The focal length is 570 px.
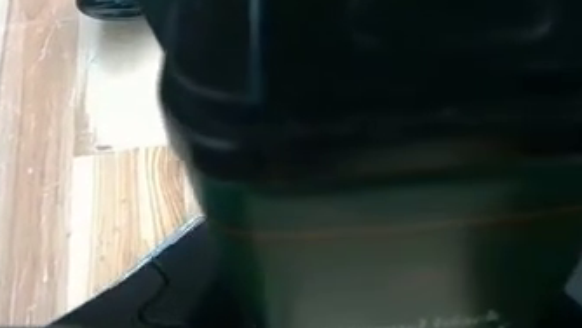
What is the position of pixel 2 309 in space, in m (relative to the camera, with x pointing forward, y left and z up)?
(0.205, 0.101, -0.051)

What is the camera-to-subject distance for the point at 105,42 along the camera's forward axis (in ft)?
0.870

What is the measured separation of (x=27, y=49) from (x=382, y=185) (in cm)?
26.3

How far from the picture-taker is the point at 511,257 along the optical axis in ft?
0.161

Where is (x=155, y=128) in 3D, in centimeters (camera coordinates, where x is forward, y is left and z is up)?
(24.1, 5.7, 1.6)

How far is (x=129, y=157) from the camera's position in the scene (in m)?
0.235

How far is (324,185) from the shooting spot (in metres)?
0.041

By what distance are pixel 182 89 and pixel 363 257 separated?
21 mm

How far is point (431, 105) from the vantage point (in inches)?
1.51

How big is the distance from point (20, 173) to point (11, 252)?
3.3 centimetres

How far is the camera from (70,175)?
0.757 ft

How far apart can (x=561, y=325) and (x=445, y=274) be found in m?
0.024

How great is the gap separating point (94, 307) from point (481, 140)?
0.153ft

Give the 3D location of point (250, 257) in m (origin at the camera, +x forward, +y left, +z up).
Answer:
(0.050, 0.003, -0.008)

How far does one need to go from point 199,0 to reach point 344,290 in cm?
2.9

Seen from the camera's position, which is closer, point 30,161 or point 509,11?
point 509,11

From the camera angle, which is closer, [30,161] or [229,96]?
[229,96]

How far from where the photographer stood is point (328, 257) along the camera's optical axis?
49 mm

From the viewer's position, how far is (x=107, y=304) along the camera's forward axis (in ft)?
0.213

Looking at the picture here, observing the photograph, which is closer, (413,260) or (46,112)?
(413,260)

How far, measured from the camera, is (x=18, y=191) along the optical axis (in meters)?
0.227
